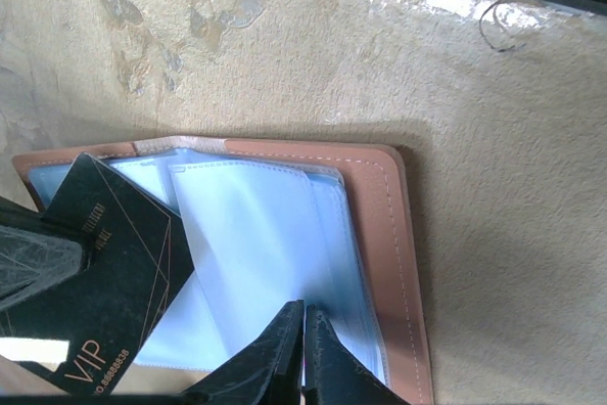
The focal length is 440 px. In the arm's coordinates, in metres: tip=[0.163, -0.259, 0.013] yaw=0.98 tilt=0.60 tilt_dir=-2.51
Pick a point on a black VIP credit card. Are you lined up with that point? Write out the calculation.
Black VIP credit card: at (98, 312)
Going straight down, the gripper lands at: (319, 299)
Gap right in the image: about -0.068 m
Gap up in the image: about -0.008 m
Image right, in the arm's axes = (cos(yaw), sin(yaw)) = (cos(0.98), sin(0.98)) = (0.557, 0.830)
Image up, in the arm's axes = (-sin(yaw), cos(yaw)) = (-0.830, 0.557)
Move = gap right * image right + gap up * image up = -0.068 * (0.557, 0.830) + (-0.008) * (-0.830, 0.557) = (-0.031, -0.061) m
Goal = tip + move = (0.163, -0.259) + (-0.031, -0.061) = (0.132, -0.320) m
Distance to move = sqrt((-0.031)^2 + (-0.061)^2) = 0.068 m
Lined up (within 0.02 m)? 0.068 >= 0.02, so no
